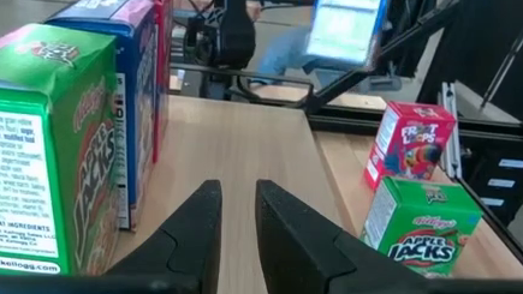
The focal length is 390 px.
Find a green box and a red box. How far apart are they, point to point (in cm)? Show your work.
Green box: pixel (425, 216), depth: about 33.0 cm
Red box: pixel (416, 127), depth: about 49.0 cm
Offset in the image plane: about 11.1 cm
Depth offset = 49.0 - 33.0 = 16.0 cm
Total distance = sqrt(offset in the image plane^2 + depth offset^2) = sqrt(11.1^2 + 16.0^2) = 19.5 cm
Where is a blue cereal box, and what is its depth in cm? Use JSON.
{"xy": [114, 13], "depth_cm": 18.6}
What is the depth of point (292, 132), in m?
0.361
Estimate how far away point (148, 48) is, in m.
0.214
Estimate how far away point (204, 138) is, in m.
0.338
